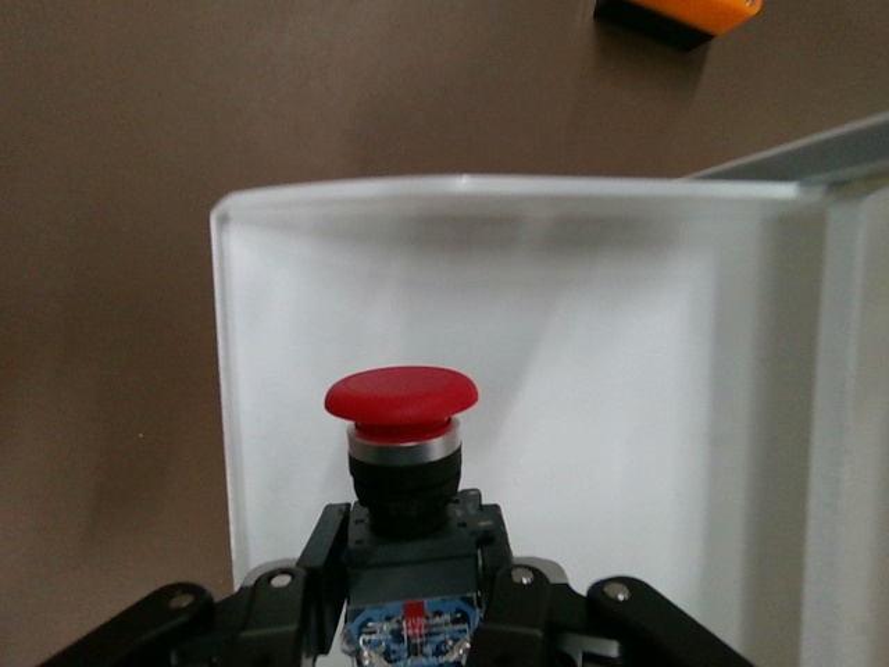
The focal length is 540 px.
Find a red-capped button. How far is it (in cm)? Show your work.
Pixel: (399, 403)
Edge pixels: (325, 403), (474, 403)
Apparent span = 474 - 325 = 149 px
Real span ≈ 3.8 cm
Depth = focal length · real span / apparent span = 540 · 3.8 / 149 = 13.8 cm
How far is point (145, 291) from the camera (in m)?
0.326
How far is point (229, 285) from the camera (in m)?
0.196
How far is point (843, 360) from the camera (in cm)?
16.9
